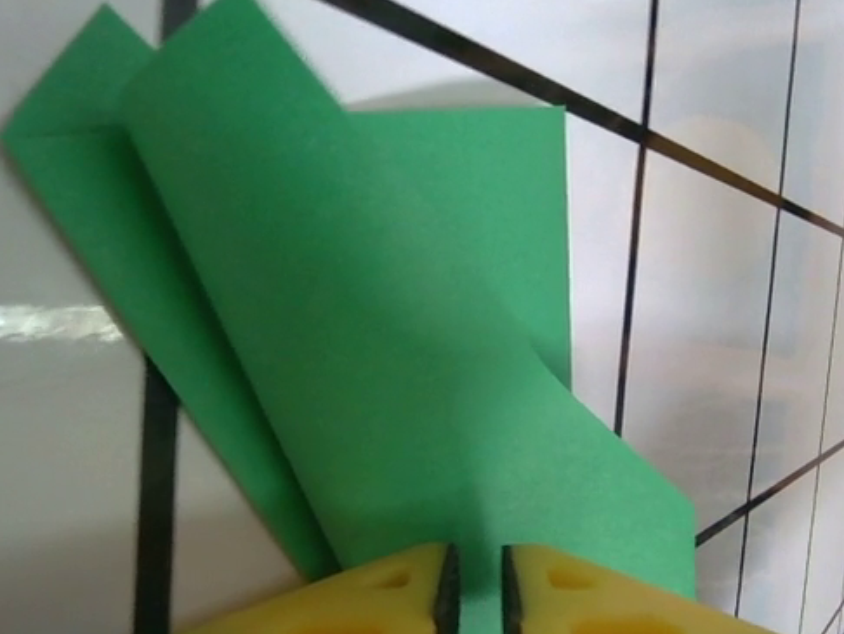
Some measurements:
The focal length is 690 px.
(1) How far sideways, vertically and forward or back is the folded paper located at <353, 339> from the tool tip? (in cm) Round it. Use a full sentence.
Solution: Seen from the gripper's frame, the fingertips reach the folded paper located at <353, 339> by moving 1 cm to the left, 4 cm up and 0 cm back.
